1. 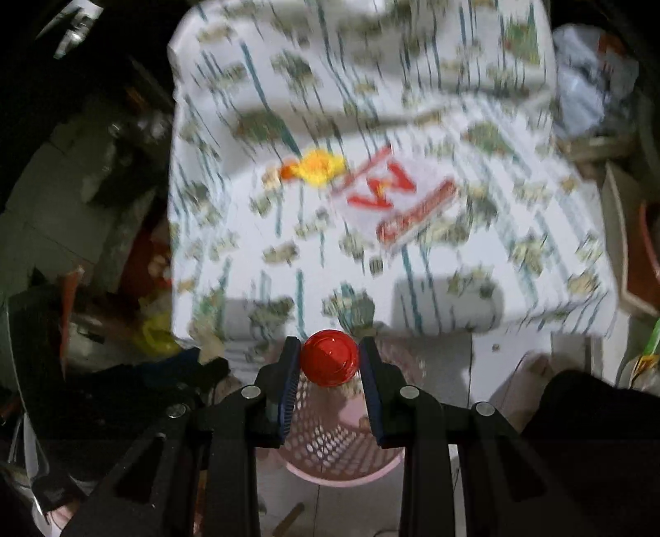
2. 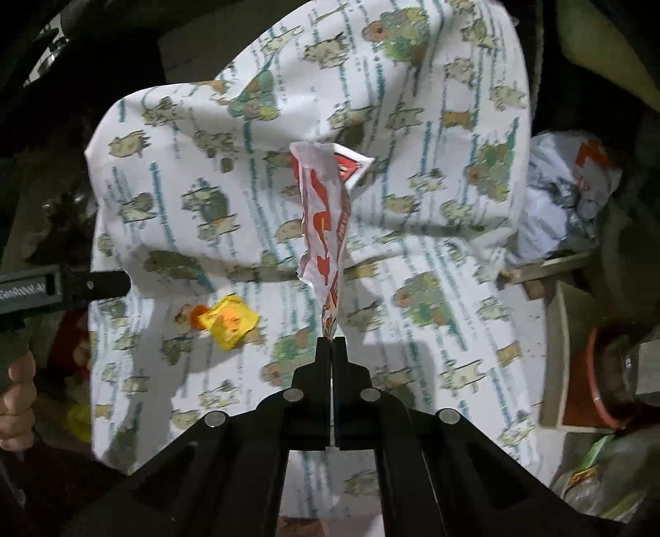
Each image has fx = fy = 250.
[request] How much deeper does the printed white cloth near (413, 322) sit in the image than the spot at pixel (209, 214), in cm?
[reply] 4.5cm.
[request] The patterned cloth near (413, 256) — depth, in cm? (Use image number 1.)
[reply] 22.2cm.
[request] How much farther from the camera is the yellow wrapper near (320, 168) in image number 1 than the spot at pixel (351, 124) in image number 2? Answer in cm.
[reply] 11.4cm.
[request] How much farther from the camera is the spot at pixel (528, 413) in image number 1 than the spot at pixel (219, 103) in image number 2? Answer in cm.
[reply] 15.4cm.
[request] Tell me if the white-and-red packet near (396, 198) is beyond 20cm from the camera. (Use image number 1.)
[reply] Yes.
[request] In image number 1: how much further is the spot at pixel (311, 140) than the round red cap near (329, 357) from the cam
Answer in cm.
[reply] 20.7cm.
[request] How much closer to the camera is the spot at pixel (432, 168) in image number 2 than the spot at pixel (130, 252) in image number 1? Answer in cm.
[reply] 20.5cm.
